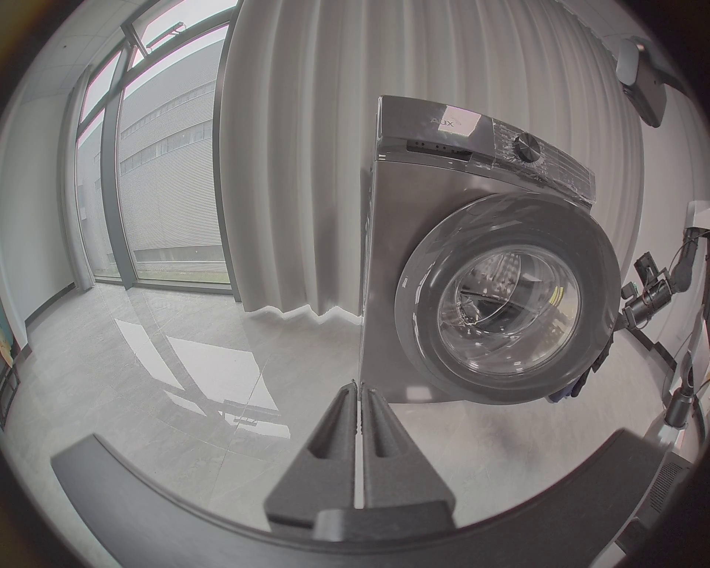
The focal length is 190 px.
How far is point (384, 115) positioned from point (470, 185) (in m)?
0.197

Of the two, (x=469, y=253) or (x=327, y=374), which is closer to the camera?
(x=469, y=253)

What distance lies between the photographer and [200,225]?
101.7 centimetres

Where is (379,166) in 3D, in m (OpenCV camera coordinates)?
(0.043, -0.203, 0.300)

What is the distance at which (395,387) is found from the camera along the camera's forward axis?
1.831 feet

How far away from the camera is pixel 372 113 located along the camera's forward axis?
0.628 m

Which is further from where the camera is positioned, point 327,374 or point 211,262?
point 211,262

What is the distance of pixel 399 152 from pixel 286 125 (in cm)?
71.2

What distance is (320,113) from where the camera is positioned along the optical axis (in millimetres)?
636

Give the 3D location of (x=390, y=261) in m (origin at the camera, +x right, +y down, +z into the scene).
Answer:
(0.071, -0.045, 0.379)

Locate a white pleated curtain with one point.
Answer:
(297,147)

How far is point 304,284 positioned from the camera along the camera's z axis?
1029 millimetres

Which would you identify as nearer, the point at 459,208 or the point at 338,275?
the point at 459,208

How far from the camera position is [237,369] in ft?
2.303

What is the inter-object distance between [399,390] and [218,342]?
0.876 m

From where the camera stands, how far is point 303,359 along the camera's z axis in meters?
0.796

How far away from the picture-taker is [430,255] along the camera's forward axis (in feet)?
1.092

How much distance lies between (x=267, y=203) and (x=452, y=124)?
0.793 m
